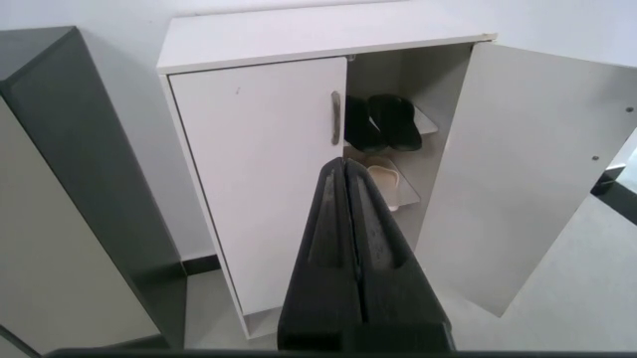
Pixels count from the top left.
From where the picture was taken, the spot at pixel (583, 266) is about 40.9 in away.
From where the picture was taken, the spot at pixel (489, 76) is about 19.5 in away.
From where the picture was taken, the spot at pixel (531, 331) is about 35.3 in away.
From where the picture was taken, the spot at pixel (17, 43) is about 18.5 in away.
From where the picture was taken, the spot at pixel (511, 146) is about 20.8 in away.
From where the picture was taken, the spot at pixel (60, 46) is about 19.2 in away.
